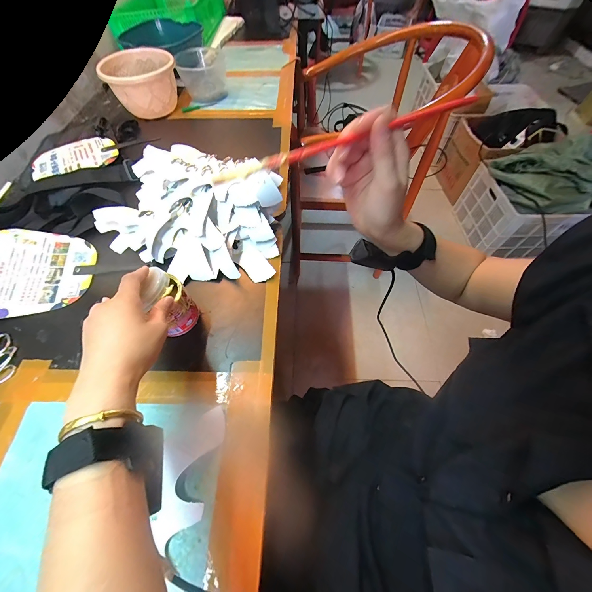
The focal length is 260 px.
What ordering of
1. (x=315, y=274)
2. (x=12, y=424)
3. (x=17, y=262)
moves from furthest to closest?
(x=315, y=274), (x=17, y=262), (x=12, y=424)

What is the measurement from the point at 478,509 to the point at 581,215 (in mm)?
1520

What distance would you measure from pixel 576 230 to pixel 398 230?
5.87 inches

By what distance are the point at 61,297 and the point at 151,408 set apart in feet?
0.819

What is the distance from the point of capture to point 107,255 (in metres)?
0.452

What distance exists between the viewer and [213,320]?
393 mm

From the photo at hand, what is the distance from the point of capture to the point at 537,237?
1.241 meters

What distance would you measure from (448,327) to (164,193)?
1.155 meters

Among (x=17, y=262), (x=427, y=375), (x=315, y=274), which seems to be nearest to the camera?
(x=17, y=262)

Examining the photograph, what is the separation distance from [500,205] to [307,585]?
5.124ft

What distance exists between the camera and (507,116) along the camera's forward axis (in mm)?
1364

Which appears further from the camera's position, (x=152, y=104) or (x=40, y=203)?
(x=152, y=104)

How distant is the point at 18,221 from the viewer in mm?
504

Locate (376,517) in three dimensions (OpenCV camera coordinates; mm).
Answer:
(115, 319, 373)

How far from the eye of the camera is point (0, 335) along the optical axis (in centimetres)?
38.1

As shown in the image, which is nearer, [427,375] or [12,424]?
[12,424]

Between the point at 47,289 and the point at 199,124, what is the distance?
59.6 cm

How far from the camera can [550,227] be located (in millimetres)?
1179

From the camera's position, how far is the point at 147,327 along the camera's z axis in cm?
25.9

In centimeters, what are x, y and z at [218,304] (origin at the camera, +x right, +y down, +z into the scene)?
(-12.2, 1.3, 40.8)

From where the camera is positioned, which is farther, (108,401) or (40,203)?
(40,203)

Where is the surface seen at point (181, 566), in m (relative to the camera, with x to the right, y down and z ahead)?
(-0.113, 0.266, 0.255)

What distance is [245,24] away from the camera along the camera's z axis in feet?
4.098
